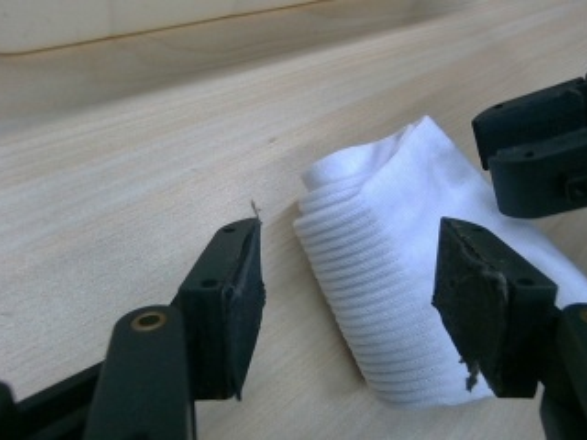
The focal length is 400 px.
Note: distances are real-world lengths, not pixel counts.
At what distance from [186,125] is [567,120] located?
14.6cm

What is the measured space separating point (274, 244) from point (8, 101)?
108mm

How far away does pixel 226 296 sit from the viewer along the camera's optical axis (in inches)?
2.61

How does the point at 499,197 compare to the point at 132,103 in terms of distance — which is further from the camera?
the point at 132,103

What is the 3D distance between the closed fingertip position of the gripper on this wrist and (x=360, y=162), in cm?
3.8

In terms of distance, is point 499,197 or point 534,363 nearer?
point 534,363

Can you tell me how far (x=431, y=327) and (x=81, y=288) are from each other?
4.48 inches

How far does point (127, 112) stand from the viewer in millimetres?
162

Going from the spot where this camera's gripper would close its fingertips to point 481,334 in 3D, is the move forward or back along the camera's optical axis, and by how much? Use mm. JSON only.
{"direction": "back", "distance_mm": 35}

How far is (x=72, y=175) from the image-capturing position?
14.5cm

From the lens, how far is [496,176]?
12.6 cm

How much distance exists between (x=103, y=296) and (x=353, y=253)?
0.272 feet

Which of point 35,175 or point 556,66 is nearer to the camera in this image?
point 35,175

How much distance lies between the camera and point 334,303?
14.1cm

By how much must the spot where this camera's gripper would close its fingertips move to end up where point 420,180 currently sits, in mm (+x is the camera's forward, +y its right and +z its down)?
(30, 33, -9)

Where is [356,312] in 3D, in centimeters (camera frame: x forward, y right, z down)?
(13.3, 2.2, 3.1)

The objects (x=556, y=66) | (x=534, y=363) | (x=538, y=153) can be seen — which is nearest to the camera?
(x=534, y=363)

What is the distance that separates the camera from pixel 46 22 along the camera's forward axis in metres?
0.146

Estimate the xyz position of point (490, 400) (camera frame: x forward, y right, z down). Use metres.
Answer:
(0.167, 0.086, 0.079)

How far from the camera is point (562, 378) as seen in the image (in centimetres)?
6.0

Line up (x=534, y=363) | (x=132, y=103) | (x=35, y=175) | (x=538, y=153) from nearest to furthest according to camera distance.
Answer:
1. (x=534, y=363)
2. (x=538, y=153)
3. (x=35, y=175)
4. (x=132, y=103)

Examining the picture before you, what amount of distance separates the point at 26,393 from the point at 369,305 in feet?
0.342

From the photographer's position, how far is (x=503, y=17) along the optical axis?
0.978 feet

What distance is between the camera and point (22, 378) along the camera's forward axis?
119 mm

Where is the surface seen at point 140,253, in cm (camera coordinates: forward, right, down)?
(14.3, -5.3, 1.2)

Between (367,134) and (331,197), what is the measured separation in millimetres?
81

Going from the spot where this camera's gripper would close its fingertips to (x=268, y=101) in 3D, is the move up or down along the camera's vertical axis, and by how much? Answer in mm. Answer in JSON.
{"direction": "up", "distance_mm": 51}
